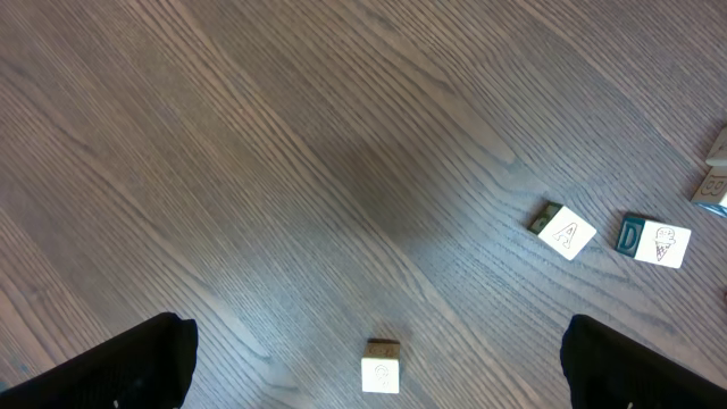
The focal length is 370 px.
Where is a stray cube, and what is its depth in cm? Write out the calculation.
Position in the image: (561, 228)
Edge pixels: (551, 245), (575, 213)
Size in pixels = √((575 - 551)² + (245 - 213)²) = 40 px
Actual size ≈ 2.9 cm
Depth = focal length × actual size / size in pixels = 370 × 2.9 / 40 = 26.8 cm
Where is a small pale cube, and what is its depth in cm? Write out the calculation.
Position in the image: (379, 361)
Edge pixels: (361, 367), (399, 367)
Size in pixels = 399 - 361 = 38 px
Actual size ≈ 3.1 cm
Depth = focal length × actual size / size in pixels = 370 × 3.1 / 38 = 30.2 cm
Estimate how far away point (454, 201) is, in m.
0.312
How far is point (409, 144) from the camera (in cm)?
31.4
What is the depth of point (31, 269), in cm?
38.4
